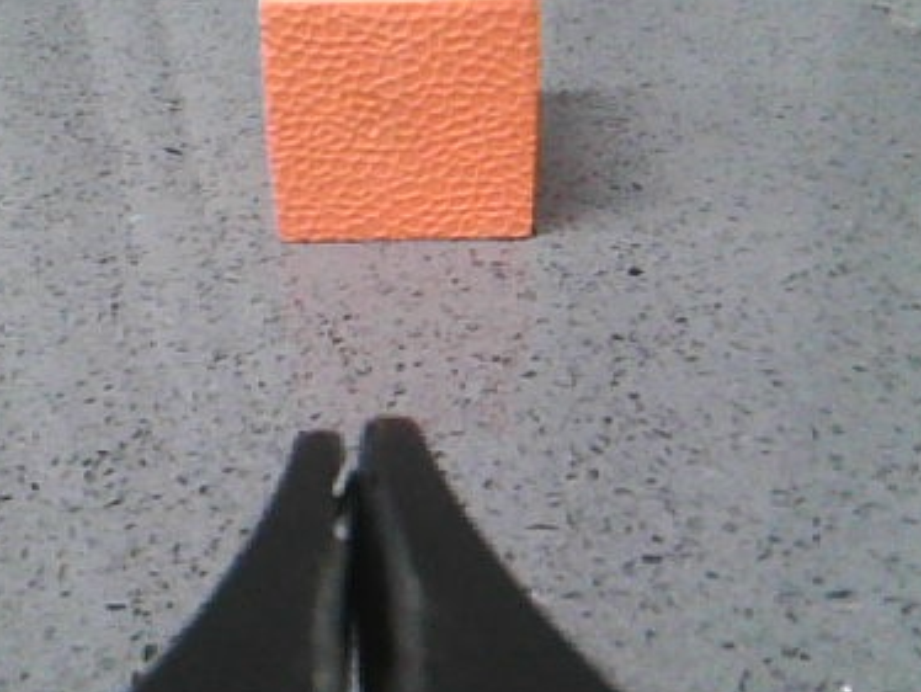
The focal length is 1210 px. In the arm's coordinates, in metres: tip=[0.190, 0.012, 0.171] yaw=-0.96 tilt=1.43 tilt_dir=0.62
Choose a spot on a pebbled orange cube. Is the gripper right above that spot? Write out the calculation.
Pebbled orange cube: at (400, 104)
Going straight down, the gripper lands: below the picture
Gap right in the picture ≈ 0.005 m
Gap up in the picture ≈ 0.152 m
Picture right, in the arm's axes = (cos(yaw), sin(yaw)) = (cos(-0.96), sin(-0.96)) = (0.574, -0.819)
Picture up, in the arm's axes = (-sin(yaw), cos(yaw)) = (0.819, 0.574)
Move = gap right × picture right + gap up × picture up = 0.005 × (0.574, -0.819) + 0.152 × (0.819, 0.574) = (0.127, 0.083) m
New position = tip + move = (0.190, 0.012) + (0.127, 0.083) = (0.317, 0.095) m
Length of the move = √(0.127² + 0.083²) = 0.152 m
Lined up (within 0.02 m)? 0.152 ≥ 0.02, so no
